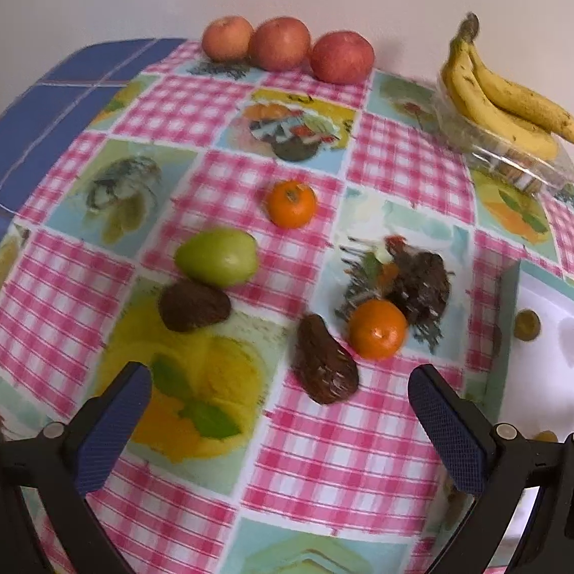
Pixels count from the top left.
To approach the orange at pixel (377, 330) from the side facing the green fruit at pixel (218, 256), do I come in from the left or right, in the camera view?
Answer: left
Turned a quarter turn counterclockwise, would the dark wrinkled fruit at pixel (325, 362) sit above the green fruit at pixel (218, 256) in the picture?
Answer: yes
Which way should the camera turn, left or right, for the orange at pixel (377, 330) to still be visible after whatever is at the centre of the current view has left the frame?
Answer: right
